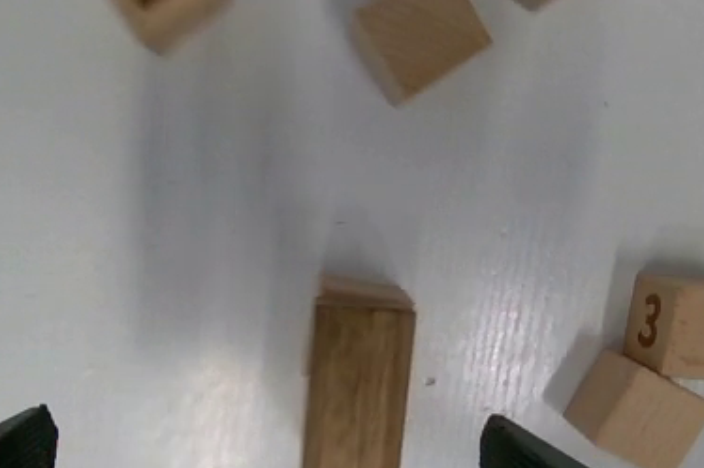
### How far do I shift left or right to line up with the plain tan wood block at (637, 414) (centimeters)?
11.6cm right

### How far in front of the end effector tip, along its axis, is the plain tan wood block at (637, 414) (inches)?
Around 2.0in

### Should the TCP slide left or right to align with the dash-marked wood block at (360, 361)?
Right

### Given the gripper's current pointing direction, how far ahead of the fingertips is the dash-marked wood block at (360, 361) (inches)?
Around 2.0in

